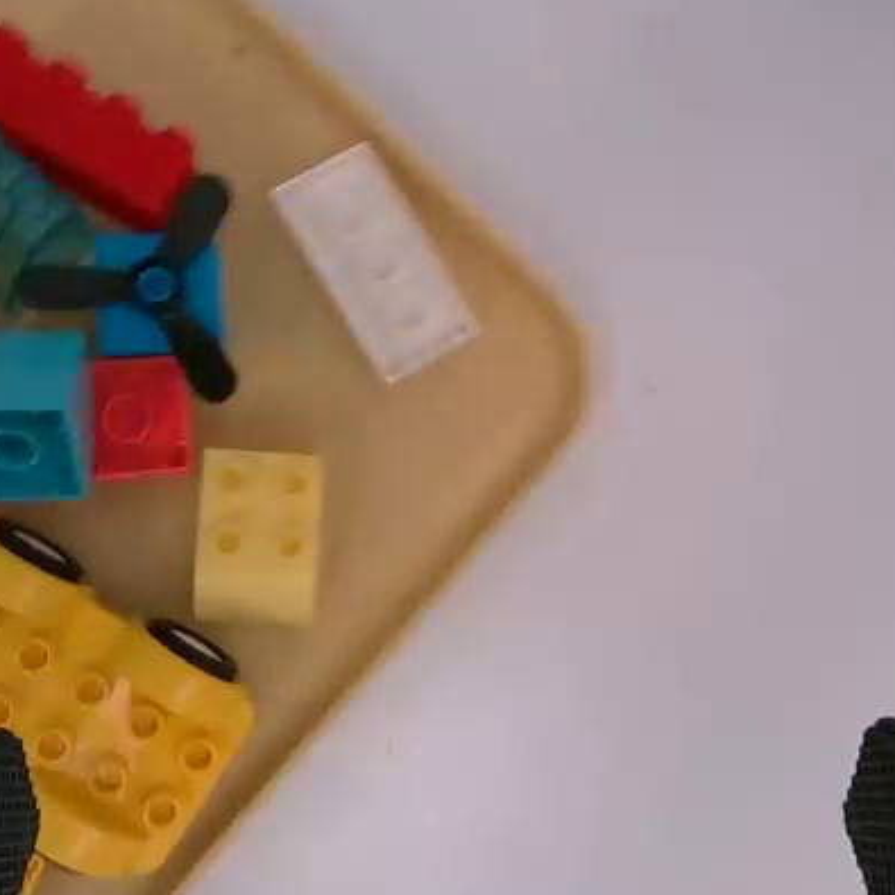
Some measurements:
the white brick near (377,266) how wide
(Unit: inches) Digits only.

1.3

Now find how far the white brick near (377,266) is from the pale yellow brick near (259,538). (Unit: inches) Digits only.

3.3

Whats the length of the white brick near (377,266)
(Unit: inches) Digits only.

2.5

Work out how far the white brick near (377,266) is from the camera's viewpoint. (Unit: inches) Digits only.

10.0

